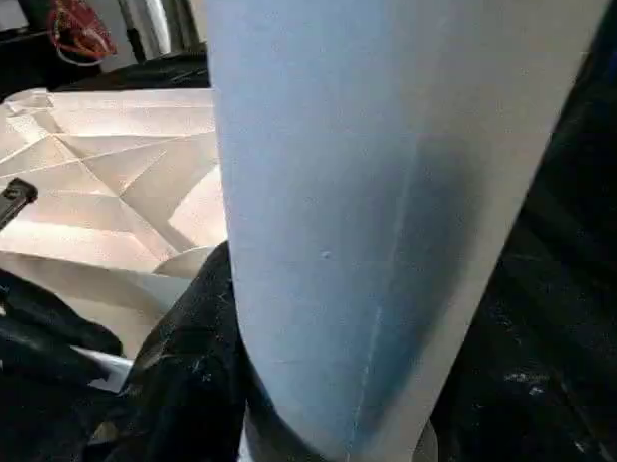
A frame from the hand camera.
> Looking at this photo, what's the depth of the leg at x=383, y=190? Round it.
2 in.
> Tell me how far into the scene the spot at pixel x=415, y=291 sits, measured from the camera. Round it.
2 in.
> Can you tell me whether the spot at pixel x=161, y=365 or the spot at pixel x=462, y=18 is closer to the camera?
The spot at pixel x=462, y=18.
